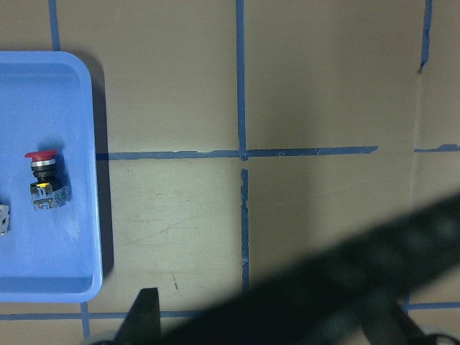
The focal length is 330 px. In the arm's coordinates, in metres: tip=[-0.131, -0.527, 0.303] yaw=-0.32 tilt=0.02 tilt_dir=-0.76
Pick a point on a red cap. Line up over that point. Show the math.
Red cap: pixel (39, 156)
Going straight down, the gripper lands at: (238, 188)
Offset right in the picture ≈ -0.256 m
Offset up in the picture ≈ 0.052 m
Picture right, in the arm's axes = (cos(yaw), sin(yaw)) = (cos(-0.32), sin(-0.32)) = (0.949, -0.315)
Picture up, in the arm's axes = (-sin(yaw), cos(yaw)) = (0.315, 0.949)
Move = offset right · picture right + offset up · picture up = -0.256 · (0.949, -0.315) + 0.052 · (0.315, 0.949) = (-0.227, 0.130) m
Target = tip + move = (-0.131, -0.527) + (-0.227, 0.130) = (-0.358, -0.397) m
Length of the move = √((-0.227)² + 0.130²) = 0.262 m
Lined up already (within 0.02 m)? 0.262 ≥ 0.02, so no
